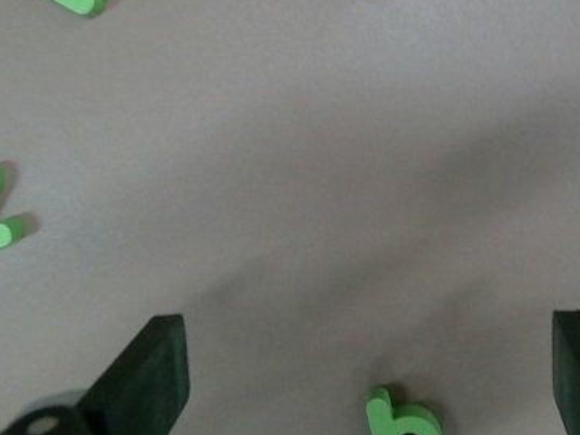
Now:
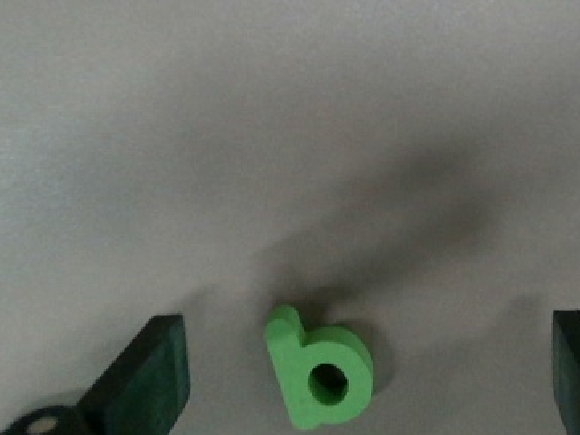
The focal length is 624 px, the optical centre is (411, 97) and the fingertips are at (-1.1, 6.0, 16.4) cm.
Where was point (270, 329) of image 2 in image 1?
[370, 406]
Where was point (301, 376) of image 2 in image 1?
out of view
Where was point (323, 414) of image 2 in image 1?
out of view
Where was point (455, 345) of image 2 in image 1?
[501, 396]
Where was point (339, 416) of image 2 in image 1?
out of view
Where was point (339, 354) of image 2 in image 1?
[418, 425]
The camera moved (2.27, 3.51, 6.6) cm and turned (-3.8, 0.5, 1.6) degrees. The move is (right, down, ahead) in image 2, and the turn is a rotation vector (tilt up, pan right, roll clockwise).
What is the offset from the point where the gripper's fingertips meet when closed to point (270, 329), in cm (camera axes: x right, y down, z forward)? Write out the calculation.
Same point in image 1: (370, 406)
Lens distortion: small
With the camera's turn undone = (370, 406) rotated by (3.8, -0.5, -1.6) degrees = (374, 357)
Parallax in x = 374 − 270 = 104 px
Pixels from centre = 374 − 411 = -37 px
Depth = (focal length × move right − pixels from centre × move ahead) ÷ parallax = (624 × 2.27 − (-37) × 6.6) ÷ 104 = (1416.48 − (-244.2)) ÷ 104 = 1660.68 ÷ 104 = 16.0 cm
Right of the camera = (x − centre x) × depth ÷ focal length = (270 − 411) × 16.0 ÷ 624 = -3.6 cm
Down from the camera = (y − centre y) × depth ÷ focal length = (329 − 97) × 16.0 ÷ 624 = 5.9 cm
Offset = (right, down, depth) − fingertips = (-3.6, 5.9, 16.0) − (-1.1, 6.0, 16.4) = (-2.5, -0.1, -0.4) cm
If I closed now, would that point be between the fingertips? maybe
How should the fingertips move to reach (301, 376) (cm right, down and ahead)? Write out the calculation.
Same point in image 1: out of view, so can't triangulate
Estimated depth ≈ 16.1 cm
Right of the camera = (x − centre x) × depth ÷ focal length = (301 − 411) × 16.1 ÷ 624 = -2.8 cm
Down from the camera = (y − centre y) × depth ÷ focal length = (376 − 97) × 16.1 ÷ 624 = 7.2 cm
Offset = (right, down, depth) − fingertips = (-2.8, 7.2, 16.1) − (-1.1, 6.0, 16.4) = (-1.7, 1.2, -0.3) cm
If I closed now, would that point be between the fingertips? maybe
